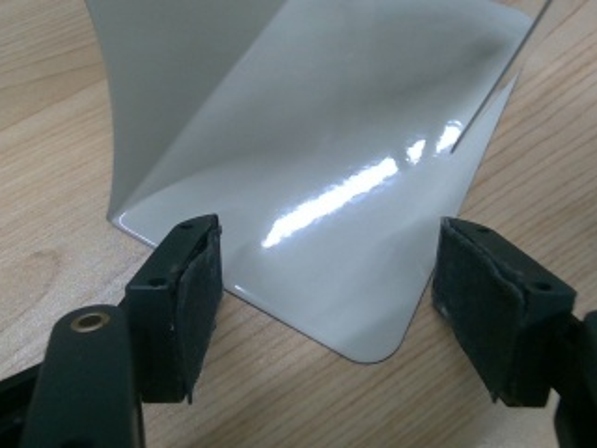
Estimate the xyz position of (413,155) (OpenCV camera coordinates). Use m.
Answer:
(0.035, -0.021, 0.124)

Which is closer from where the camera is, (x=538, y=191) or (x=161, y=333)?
(x=161, y=333)

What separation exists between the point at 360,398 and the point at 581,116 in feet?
0.37

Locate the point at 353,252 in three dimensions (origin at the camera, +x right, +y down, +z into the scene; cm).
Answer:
(1.5, 0.8, 11.2)

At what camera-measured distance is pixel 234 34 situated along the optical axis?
0.444 feet

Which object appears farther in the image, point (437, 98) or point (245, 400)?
point (437, 98)

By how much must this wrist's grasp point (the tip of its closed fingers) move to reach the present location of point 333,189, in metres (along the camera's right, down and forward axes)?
(0.003, -0.018, 0.005)

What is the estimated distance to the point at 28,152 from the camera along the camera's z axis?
0.401 feet

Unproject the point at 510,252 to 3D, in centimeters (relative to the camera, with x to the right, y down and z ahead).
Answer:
(3.9, 0.5, 7.6)

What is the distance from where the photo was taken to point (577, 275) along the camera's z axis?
11.1cm

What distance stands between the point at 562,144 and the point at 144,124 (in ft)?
0.43

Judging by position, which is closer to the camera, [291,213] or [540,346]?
[540,346]

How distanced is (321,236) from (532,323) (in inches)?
2.30

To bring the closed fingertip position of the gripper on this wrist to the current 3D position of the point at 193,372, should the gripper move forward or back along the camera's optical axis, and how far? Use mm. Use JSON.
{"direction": "back", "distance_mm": 41}

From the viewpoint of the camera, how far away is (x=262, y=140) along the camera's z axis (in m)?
0.12

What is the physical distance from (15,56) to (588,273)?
0.633 feet

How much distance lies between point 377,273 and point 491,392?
4.2 cm

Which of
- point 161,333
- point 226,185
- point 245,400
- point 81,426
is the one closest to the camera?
point 81,426

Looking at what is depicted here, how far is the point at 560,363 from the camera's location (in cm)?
6.5

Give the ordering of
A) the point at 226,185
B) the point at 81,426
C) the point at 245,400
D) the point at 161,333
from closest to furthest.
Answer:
the point at 81,426 → the point at 161,333 → the point at 245,400 → the point at 226,185

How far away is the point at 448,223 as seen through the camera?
0.09m

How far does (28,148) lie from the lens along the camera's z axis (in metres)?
0.12

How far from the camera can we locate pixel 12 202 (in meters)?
0.12

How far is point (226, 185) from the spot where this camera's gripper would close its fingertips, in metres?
0.03

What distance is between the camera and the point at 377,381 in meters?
0.10

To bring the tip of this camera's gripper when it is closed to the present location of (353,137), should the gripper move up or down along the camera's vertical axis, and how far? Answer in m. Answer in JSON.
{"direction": "up", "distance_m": 0.035}

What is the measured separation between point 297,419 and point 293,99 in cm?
9.4
